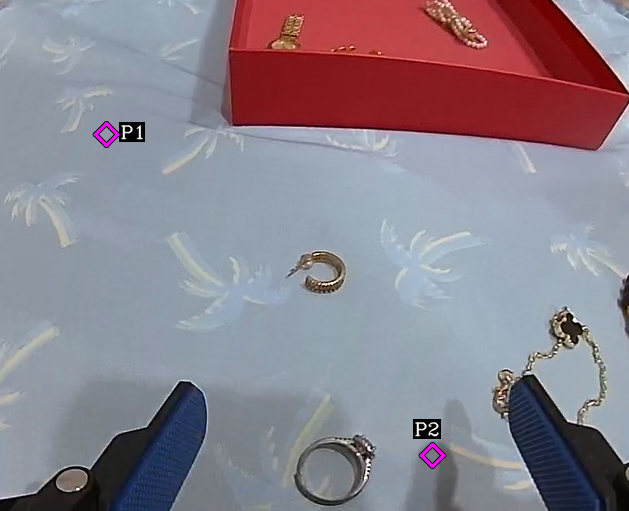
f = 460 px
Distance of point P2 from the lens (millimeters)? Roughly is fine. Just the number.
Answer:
132
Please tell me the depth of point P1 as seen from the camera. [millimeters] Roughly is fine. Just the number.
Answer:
230
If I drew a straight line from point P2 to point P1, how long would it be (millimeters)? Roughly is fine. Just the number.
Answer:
221
